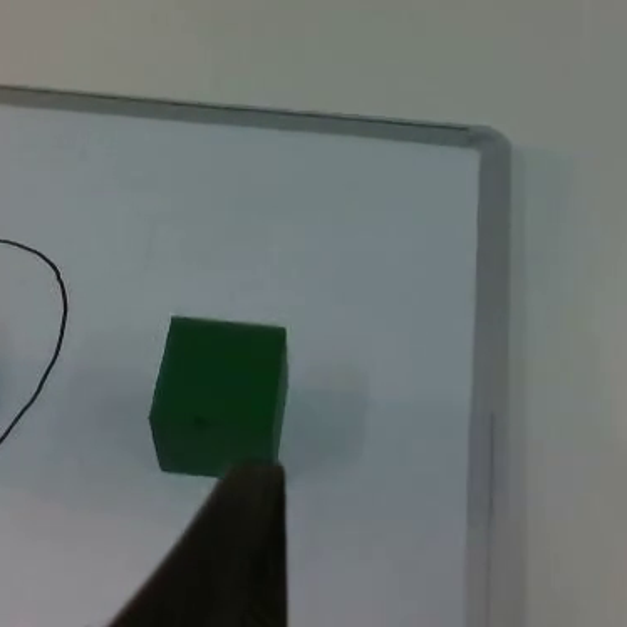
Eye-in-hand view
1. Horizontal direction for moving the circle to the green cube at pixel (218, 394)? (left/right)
right
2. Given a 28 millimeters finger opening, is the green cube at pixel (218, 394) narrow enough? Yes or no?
no
